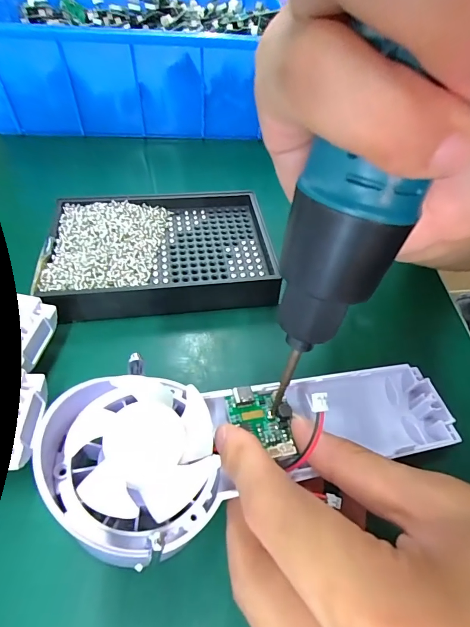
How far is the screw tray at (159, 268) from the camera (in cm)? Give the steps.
Edges: (32, 279), (278, 267)
Actual size ≈ 15.9 cm
Size in pixels = √((278 - 32)² + (279 - 267)²) = 246 px
Focal length ≈ 360 px
Depth = focal length · actual size / size in pixels = 360 · 15.9 / 246 = 23.3 cm
